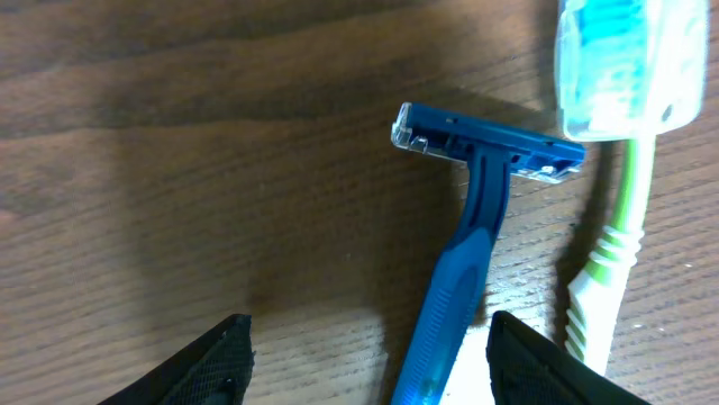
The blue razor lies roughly 0.06 meters from the fingertips.
